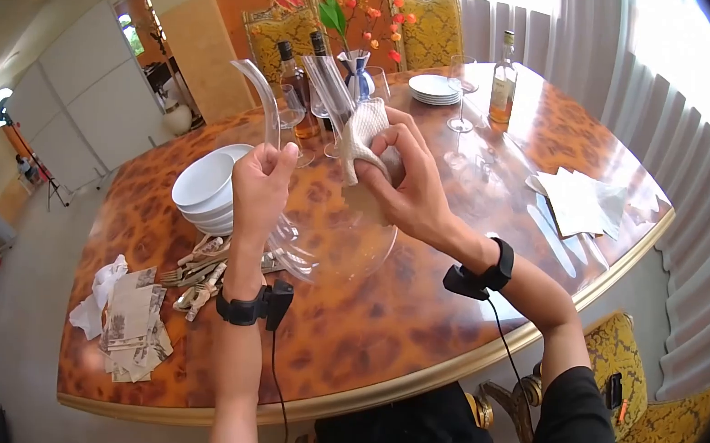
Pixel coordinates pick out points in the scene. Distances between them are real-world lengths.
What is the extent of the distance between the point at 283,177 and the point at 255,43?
5.012 feet

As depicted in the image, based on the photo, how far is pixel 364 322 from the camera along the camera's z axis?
45.1 centimetres

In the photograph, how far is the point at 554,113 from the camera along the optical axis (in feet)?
2.54

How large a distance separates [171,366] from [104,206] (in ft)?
2.70

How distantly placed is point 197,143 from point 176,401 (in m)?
0.89

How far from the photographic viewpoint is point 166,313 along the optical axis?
477 millimetres

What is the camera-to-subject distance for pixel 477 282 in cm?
33.2

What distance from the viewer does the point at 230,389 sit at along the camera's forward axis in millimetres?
289

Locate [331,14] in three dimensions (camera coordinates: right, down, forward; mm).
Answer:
(-42, -512, 556)

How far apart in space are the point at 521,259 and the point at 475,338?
6.52 inches

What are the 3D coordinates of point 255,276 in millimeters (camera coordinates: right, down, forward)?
(-116, 65, 312)

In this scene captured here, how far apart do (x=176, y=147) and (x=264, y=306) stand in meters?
0.95

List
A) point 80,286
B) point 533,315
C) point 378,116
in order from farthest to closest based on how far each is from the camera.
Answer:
point 80,286
point 533,315
point 378,116

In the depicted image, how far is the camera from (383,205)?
27.9 cm

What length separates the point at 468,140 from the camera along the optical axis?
0.71 metres

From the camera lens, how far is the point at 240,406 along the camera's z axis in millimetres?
288

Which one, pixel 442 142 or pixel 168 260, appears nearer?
pixel 168 260

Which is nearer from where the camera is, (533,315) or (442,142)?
(533,315)

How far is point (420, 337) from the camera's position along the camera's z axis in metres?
0.42

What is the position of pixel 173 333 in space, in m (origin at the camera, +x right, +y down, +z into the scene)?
(-0.362, 0.229, 0.448)

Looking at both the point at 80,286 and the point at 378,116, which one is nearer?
the point at 378,116

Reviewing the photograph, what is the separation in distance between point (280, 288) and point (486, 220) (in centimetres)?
42.9

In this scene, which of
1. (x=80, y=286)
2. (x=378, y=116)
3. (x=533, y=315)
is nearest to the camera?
(x=378, y=116)
